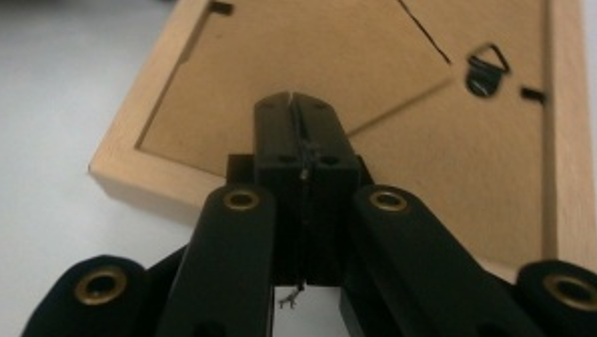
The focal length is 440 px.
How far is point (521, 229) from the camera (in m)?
0.104
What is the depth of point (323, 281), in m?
0.076
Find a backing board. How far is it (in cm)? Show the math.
Pixel: (343, 53)
Opposite edges: (157, 44), (590, 123)
Apparent size = sqrt((590 - 157)^2 + (123 - 44)^2) = 440 px
True size ≈ 11.6 cm
Distance from the camera = focal length * true size / apparent size = 440 * 11.6 / 440 = 11.6 cm
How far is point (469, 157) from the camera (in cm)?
11.3
